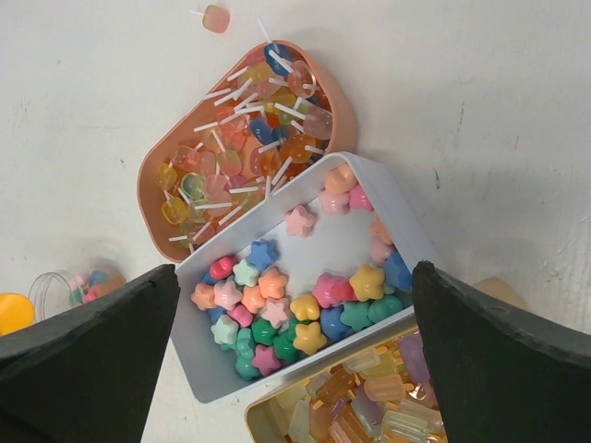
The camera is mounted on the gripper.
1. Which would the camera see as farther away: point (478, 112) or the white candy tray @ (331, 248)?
The white candy tray @ (331, 248)
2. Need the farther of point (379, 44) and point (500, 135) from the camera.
Point (379, 44)
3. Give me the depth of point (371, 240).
27.0 centimetres
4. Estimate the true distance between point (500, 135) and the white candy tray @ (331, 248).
13.1 centimetres
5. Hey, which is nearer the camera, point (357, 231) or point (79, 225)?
Point (357, 231)
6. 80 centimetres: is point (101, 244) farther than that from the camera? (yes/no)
No
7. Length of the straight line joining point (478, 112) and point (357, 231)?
10.7 centimetres
